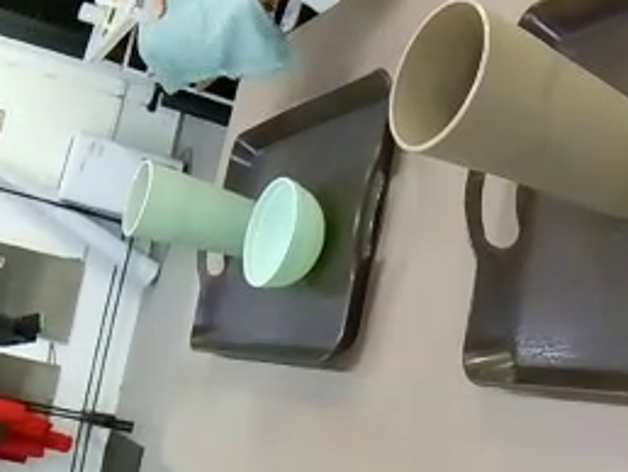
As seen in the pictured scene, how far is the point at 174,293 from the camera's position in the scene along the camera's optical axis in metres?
4.079

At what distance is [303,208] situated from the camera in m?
0.842

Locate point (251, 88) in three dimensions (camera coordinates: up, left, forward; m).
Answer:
(0.206, 0.085, 1.218)

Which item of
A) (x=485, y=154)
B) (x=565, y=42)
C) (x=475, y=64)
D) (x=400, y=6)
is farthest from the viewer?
(x=400, y=6)

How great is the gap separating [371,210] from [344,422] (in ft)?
0.632

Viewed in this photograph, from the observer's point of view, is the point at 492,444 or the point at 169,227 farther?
the point at 169,227

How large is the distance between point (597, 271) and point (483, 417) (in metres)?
0.139

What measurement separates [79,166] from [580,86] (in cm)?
381.1

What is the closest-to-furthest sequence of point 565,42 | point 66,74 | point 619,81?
point 619,81
point 565,42
point 66,74

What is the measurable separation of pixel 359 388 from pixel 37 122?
3.632 metres

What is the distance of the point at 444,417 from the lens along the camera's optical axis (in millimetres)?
646

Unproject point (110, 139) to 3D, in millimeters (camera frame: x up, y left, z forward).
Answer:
(485, 991, 4250)

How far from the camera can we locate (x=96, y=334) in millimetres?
4233

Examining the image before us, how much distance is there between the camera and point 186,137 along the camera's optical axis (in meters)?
4.337

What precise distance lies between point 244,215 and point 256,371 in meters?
0.174

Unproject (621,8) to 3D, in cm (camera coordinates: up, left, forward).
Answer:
(16.3, -21.3, 58.0)

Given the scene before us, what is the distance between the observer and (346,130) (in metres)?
0.914

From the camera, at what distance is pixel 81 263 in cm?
417.6

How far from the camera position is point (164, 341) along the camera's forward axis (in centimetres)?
404.8

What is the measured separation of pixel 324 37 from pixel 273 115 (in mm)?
132

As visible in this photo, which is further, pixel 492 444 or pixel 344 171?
pixel 344 171

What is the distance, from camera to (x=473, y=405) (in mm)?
620

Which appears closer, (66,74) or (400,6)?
(400,6)
